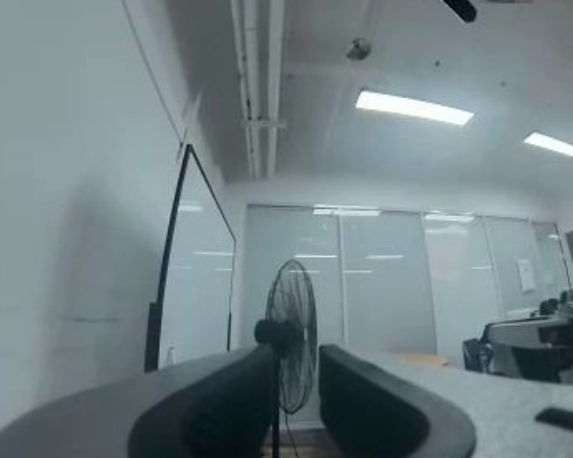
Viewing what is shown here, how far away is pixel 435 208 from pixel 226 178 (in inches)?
110.88

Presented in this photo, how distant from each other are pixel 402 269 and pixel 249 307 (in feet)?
5.974

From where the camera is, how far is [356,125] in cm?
318.7

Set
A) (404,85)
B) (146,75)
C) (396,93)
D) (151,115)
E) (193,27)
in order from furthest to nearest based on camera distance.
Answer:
(404,85)
(396,93)
(193,27)
(151,115)
(146,75)

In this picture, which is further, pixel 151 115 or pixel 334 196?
pixel 334 196

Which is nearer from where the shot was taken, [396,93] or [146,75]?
[146,75]

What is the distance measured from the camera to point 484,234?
119.03 inches

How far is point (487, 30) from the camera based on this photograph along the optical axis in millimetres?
1813

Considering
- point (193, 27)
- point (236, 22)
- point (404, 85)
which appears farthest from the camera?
point (404, 85)

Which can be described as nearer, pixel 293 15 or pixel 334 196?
pixel 293 15

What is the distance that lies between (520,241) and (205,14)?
5.018 meters

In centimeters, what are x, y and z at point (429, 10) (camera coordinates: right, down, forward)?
(142.0, -220.9, 178.7)

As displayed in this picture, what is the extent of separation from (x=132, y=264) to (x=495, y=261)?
414.4cm

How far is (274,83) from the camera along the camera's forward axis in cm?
173.9

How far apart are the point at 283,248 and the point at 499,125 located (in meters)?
3.864

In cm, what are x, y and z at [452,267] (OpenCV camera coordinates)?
(213.9, 51.3, 282.6)

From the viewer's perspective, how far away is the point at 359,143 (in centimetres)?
327.2

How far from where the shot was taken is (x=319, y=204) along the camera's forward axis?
9.789 feet

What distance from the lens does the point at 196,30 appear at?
1.517 meters

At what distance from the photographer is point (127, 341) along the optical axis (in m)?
0.943

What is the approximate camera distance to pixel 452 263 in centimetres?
284.8

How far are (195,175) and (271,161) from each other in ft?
6.041

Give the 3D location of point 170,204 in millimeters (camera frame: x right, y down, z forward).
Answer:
(-705, -145, 1434)
